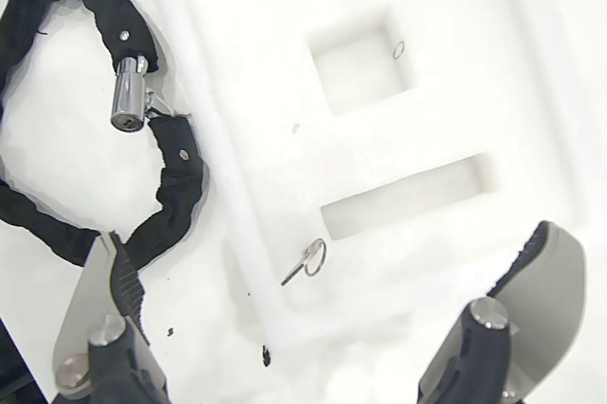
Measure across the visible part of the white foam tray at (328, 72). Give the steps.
Real size ≈ 22.4 cm
Endpoints: (193, 115), (550, 3)
Size in the image = √((550 - 193)² + (115 - 3)²) = 374 px
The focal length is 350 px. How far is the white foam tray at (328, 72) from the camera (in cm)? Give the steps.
Depth = focal length × real size / size in the image = 350 × 22.4 / 374 = 21.0 cm
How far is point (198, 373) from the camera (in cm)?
26.0
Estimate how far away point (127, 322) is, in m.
0.089
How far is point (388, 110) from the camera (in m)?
0.203
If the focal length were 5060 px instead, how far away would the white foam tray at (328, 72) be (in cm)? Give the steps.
Depth = focal length × real size / size in the image = 5060 × 22.4 / 374 = 303.1 cm
